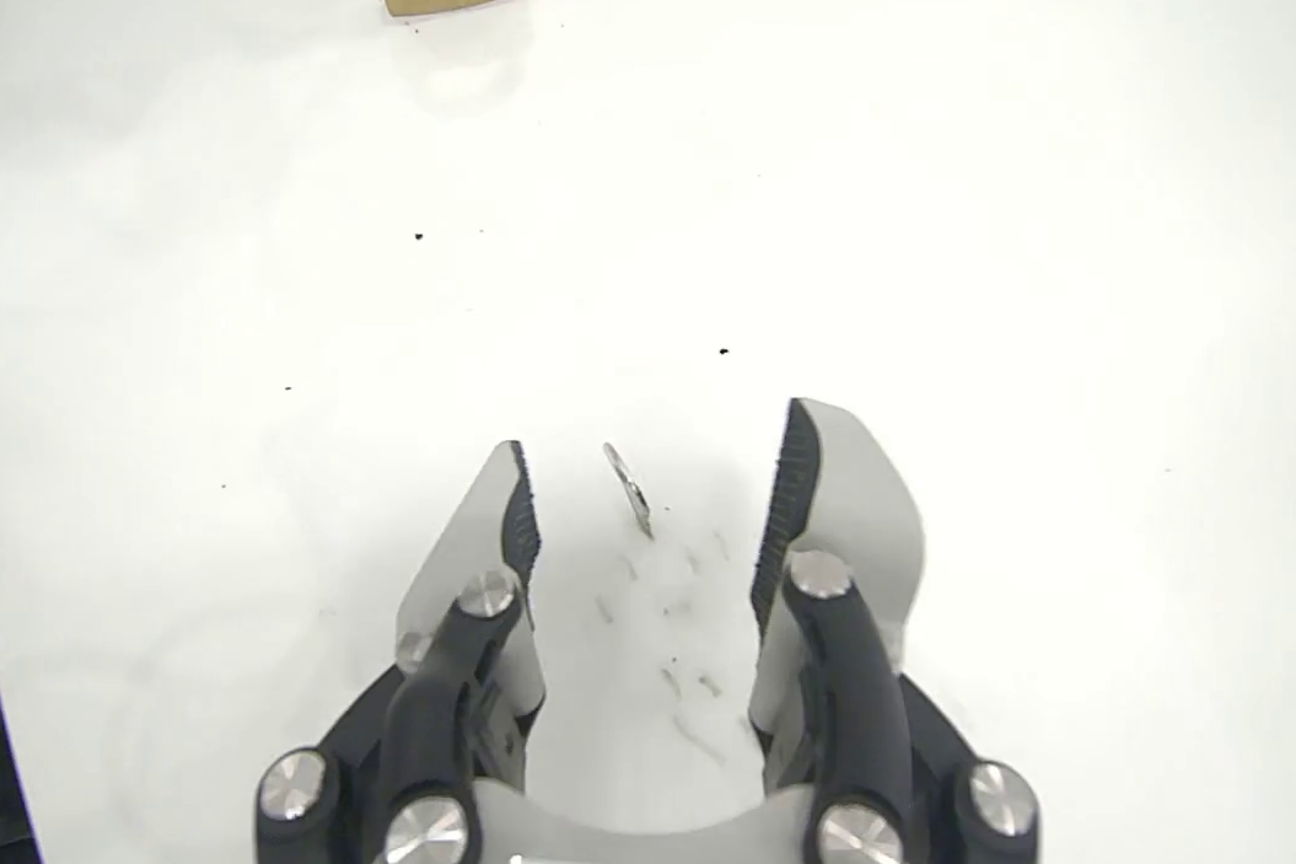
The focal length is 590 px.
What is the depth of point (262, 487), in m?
0.155
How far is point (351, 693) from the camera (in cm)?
14.5
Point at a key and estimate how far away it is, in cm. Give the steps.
Location: (630, 490)
Edges: (609, 442), (654, 538)
Apparent size = sqrt((654 - 609)^2 + (538 - 442)^2) = 106 px
Actual size: about 2.8 cm
Depth = focal length * actual size / apparent size = 590 * 2.8 / 106 = 15.6 cm
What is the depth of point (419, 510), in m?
0.155
